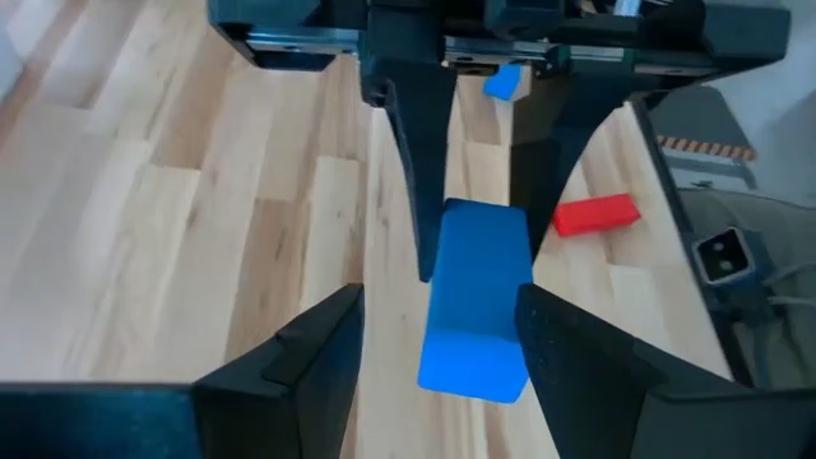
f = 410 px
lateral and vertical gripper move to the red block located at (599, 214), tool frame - 165 mm right / 59 mm down
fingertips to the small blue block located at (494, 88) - 387 mm
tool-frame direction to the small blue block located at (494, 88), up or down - up
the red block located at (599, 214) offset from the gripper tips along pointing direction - 270 mm
